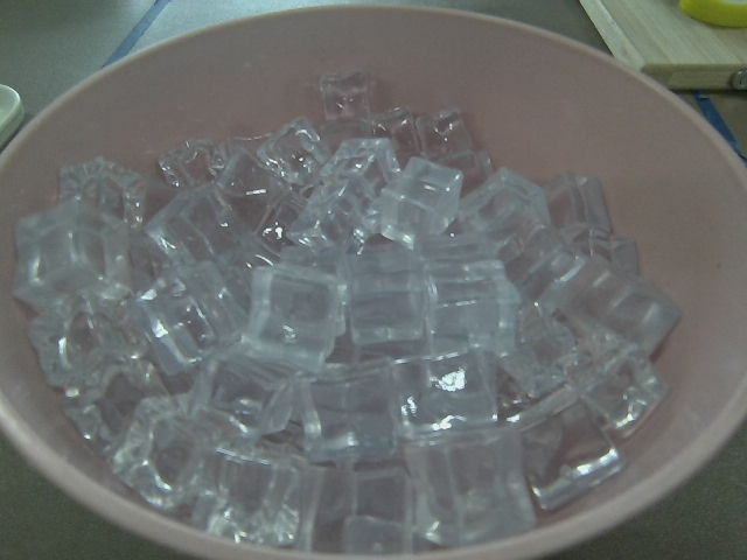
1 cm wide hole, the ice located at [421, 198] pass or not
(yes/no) No
